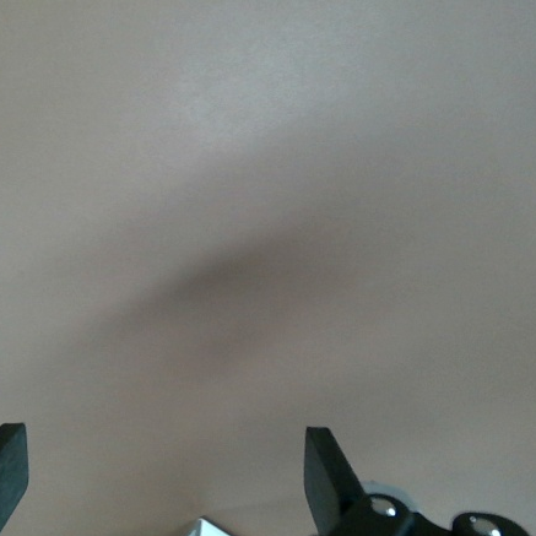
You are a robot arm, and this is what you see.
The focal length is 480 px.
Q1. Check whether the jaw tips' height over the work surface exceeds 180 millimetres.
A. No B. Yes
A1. B.

